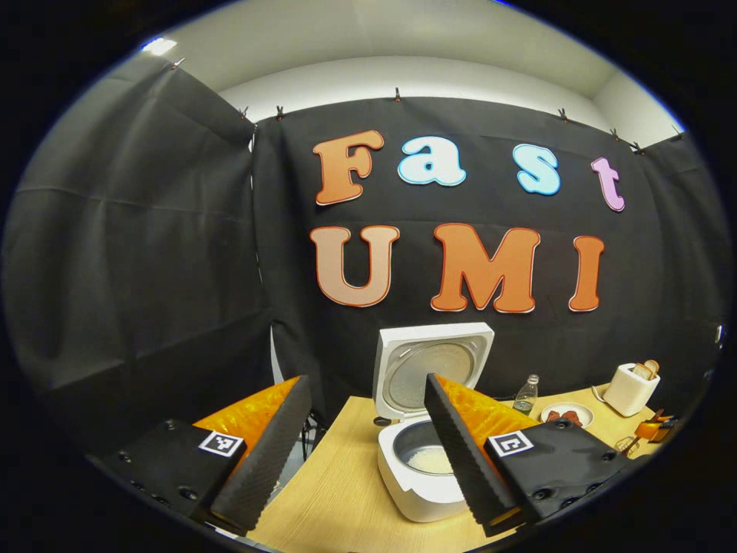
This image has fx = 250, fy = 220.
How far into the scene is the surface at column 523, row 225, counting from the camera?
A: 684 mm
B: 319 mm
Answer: A
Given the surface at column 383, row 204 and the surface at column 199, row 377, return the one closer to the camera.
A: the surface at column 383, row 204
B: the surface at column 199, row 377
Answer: B
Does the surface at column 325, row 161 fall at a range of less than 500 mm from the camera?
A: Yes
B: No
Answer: B
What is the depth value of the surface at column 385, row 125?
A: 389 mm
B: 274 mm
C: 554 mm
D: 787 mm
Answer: D
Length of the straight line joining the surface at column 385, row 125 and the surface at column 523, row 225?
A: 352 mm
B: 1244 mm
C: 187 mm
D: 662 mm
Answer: D
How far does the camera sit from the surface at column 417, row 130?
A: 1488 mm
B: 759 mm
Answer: B
